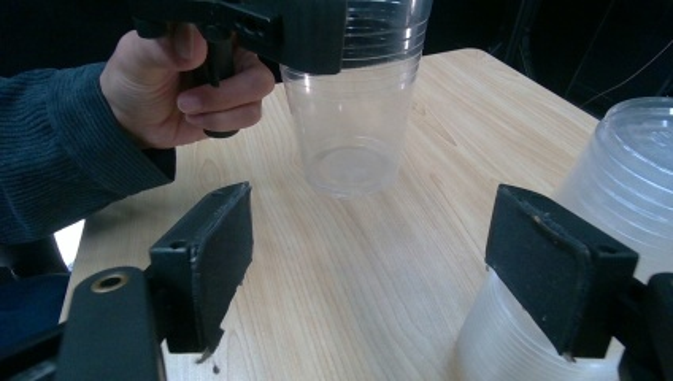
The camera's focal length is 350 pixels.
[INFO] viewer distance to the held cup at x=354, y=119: 0.147 metres
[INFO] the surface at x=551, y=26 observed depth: 1.308 metres
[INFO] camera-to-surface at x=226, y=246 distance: 0.082 metres
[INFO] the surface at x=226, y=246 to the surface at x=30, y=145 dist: 0.241 metres
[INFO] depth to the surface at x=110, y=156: 0.239 metres
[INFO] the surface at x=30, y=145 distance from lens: 0.233 metres
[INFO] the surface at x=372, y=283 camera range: 0.278 metres
